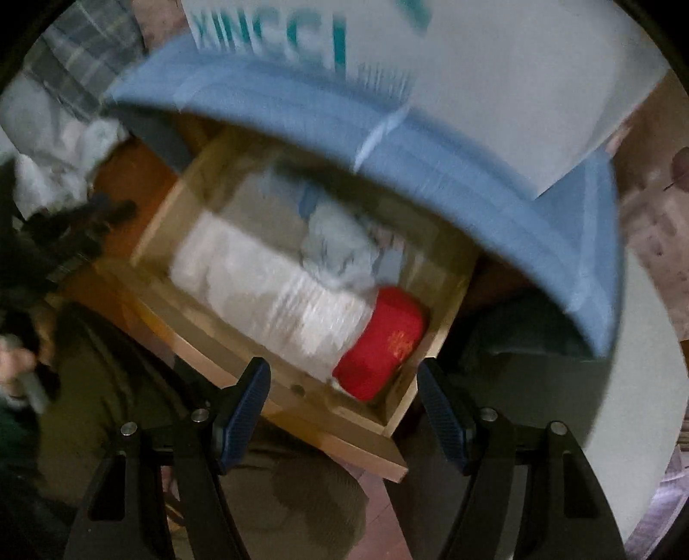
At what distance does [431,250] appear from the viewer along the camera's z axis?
1.062 feet

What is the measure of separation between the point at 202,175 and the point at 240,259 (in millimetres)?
129

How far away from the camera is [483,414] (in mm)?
69

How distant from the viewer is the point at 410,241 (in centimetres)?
32.5

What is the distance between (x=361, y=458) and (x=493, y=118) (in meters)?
0.232

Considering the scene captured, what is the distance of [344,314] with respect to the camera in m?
0.309

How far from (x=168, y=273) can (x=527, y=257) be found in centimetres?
39.3

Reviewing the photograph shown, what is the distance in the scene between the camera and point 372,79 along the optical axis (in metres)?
0.100

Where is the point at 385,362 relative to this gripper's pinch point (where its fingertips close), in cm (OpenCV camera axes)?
(3.9, 3.2, 12.2)

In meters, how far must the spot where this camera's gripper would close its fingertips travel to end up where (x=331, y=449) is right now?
0.099

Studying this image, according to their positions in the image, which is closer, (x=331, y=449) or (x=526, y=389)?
(x=331, y=449)

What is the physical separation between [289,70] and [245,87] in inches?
1.06

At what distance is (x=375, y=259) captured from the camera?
0.272 meters

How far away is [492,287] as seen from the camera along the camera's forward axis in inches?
9.11

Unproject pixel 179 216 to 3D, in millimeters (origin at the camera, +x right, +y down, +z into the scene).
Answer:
(-215, -100, 288)

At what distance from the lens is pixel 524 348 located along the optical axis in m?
0.189

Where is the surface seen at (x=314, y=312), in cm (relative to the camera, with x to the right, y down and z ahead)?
(-3.5, 2.4, 30.9)

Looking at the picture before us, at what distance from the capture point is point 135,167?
63.4 cm

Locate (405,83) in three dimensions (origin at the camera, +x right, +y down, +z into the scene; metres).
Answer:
(0.028, -0.096, 0.092)

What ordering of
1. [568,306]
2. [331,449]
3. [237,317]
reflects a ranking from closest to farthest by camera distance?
1. [568,306]
2. [331,449]
3. [237,317]

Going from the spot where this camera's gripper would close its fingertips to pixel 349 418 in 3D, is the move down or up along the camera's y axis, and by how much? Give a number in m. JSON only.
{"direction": "down", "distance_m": 0.080}

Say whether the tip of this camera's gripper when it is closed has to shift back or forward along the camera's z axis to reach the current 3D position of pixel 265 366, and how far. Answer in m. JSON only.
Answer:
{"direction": "back", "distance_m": 0.030}

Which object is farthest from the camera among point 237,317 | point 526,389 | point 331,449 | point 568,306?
point 237,317

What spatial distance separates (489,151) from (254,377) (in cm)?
13.9

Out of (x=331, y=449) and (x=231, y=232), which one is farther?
(x=231, y=232)

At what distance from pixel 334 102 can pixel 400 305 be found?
0.665 feet
